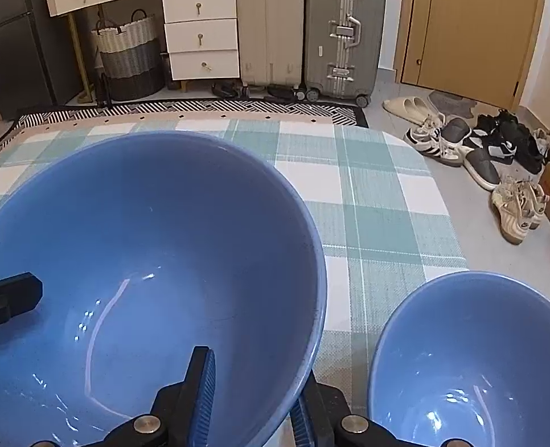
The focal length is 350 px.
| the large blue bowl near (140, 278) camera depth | 0.2 metres |
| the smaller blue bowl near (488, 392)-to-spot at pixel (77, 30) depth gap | 1.5 metres |
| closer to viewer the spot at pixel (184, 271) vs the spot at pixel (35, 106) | the spot at pixel (184, 271) |
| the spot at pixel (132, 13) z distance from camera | 1.8 metres |
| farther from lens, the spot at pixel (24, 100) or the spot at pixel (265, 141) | the spot at pixel (24, 100) |
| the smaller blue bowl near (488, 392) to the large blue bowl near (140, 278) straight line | 0.3 metres |
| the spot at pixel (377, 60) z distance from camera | 1.7 metres |
